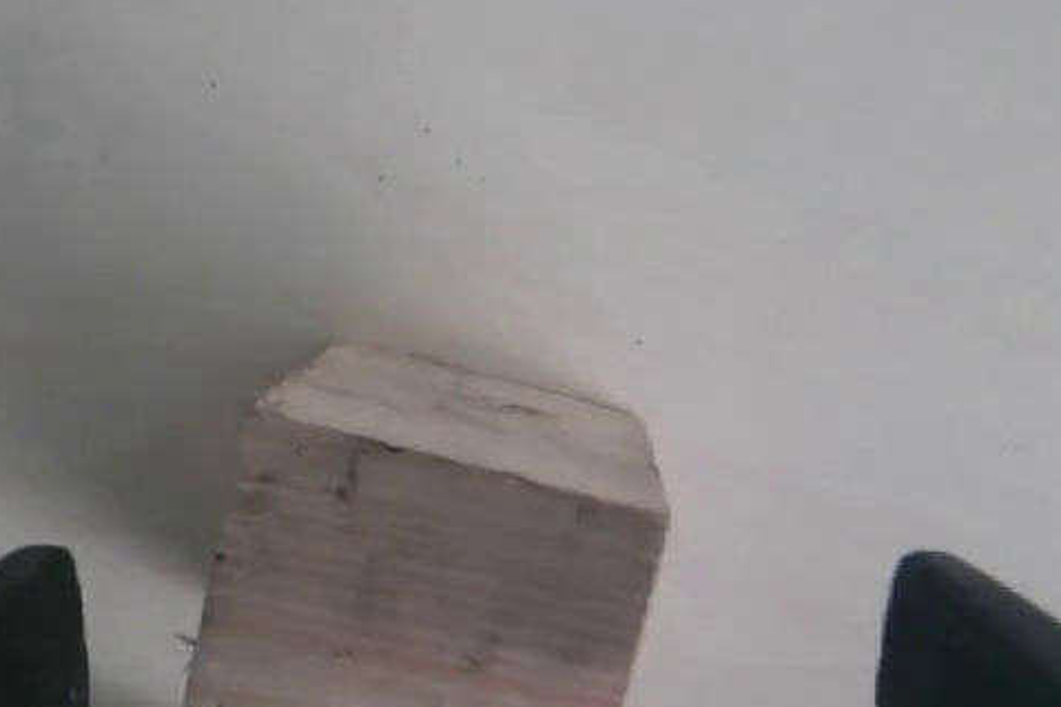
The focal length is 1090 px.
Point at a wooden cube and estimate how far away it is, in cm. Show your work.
Location: (437, 557)
Edges: (215, 559), (632, 665)
Size in pixels = √((632 − 215)² + (665 − 559)²) = 430 px
Physical size ≈ 4.7 cm
Distance = focal length × physical size ÷ size in pixels = 1090 × 4.7 ÷ 430 = 11.9 cm
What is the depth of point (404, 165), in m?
0.168
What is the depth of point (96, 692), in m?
0.188
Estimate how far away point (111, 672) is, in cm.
18.7
